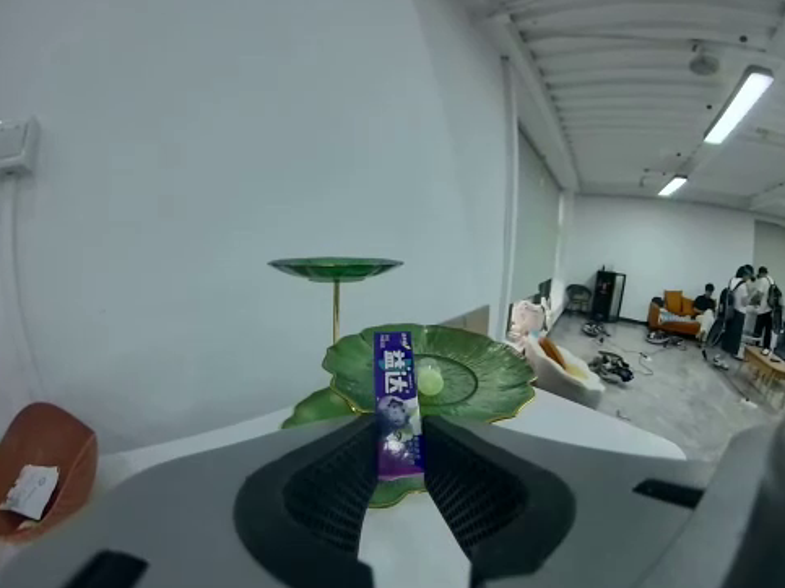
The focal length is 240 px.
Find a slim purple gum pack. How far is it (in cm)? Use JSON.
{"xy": [400, 450], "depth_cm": 10.1}
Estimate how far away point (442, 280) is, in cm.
99.6
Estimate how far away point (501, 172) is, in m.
1.333
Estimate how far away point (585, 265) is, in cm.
422.3
